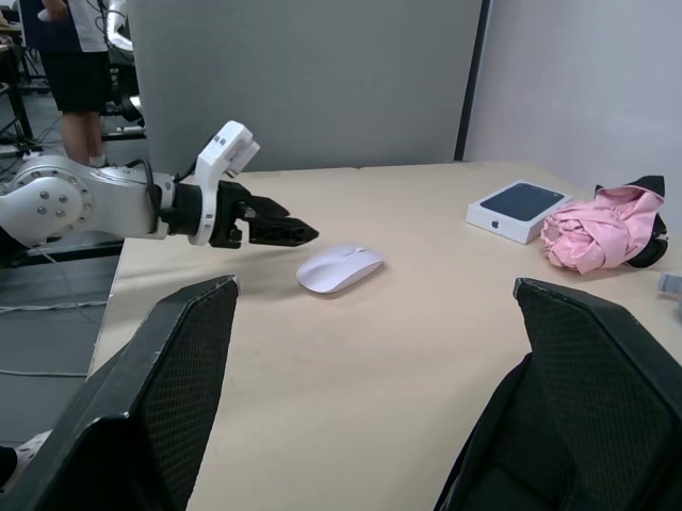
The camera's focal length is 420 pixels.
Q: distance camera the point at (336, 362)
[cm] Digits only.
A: 33.7
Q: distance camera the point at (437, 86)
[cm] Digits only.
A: 86.9
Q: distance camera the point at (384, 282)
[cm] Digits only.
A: 44.7
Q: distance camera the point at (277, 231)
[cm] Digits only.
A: 44.0
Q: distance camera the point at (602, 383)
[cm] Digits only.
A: 6.9
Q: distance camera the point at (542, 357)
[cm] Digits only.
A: 9.0
